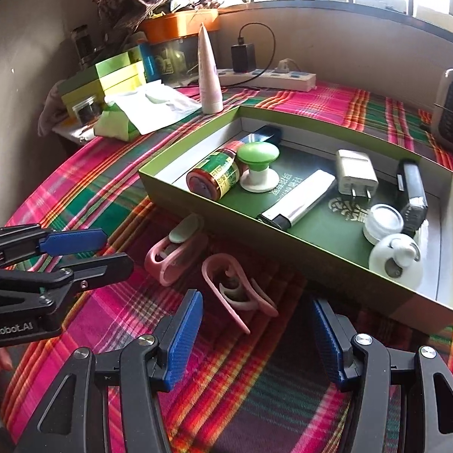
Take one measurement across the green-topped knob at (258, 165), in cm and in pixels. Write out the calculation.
Actual size ~ 4.2 cm
Edge pixels: (258, 142), (258, 192)
Size in pixels = 192 - 142 = 50 px
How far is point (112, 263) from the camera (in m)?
0.122
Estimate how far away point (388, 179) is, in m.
0.192
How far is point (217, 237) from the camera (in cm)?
16.4
